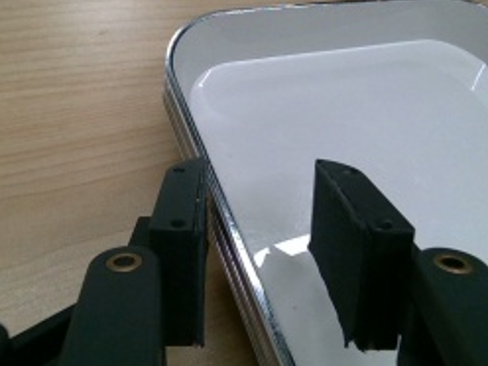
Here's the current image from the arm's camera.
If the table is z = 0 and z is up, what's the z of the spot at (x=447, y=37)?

2.0 centimeters.

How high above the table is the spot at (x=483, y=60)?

1.8 centimeters.

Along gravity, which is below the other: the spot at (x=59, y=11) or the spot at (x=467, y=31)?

The spot at (x=59, y=11).

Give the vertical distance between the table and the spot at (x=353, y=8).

3.1 centimeters.

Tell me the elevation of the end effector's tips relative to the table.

2.6 centimeters.

